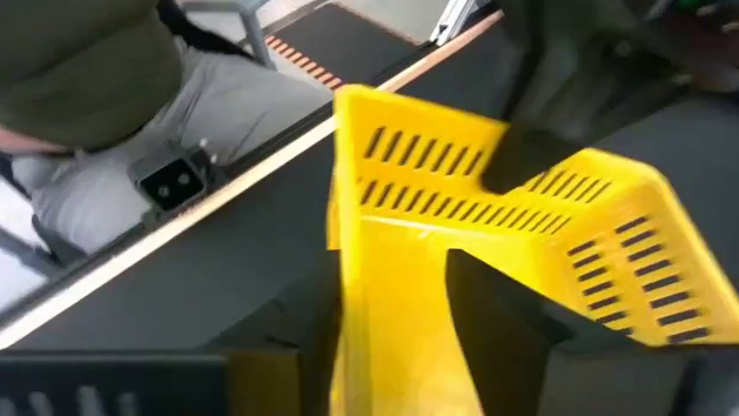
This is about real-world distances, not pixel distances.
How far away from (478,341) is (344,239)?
0.040 meters

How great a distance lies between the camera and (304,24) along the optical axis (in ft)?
6.015

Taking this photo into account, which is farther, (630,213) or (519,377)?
(630,213)

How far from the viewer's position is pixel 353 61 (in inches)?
64.28

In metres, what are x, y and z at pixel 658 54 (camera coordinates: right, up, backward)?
(0.085, 0.045, -0.110)

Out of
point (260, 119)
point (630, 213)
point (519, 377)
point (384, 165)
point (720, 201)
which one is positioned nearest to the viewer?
point (519, 377)

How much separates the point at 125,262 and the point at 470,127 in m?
0.298

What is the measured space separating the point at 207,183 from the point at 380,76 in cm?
21.4

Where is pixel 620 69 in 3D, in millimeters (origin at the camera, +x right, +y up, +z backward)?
(83, 45, -124)

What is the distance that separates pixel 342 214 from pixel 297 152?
0.274 m

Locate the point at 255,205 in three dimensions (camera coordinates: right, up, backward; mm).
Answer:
(-99, 3, -331)

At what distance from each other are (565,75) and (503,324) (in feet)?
0.288

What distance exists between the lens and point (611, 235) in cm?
18.2

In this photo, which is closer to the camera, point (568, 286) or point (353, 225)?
point (353, 225)

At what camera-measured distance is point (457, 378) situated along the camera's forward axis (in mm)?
149

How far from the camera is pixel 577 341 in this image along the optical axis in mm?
61

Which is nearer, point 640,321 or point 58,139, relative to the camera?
point 640,321

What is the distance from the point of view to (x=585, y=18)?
108mm

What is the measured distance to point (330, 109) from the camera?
0.392 metres

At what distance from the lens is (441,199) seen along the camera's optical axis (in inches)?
6.57

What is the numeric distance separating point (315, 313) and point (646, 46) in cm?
11.7

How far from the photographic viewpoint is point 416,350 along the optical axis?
14.8cm

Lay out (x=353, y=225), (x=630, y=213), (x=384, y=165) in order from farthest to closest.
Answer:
1. (x=630, y=213)
2. (x=384, y=165)
3. (x=353, y=225)
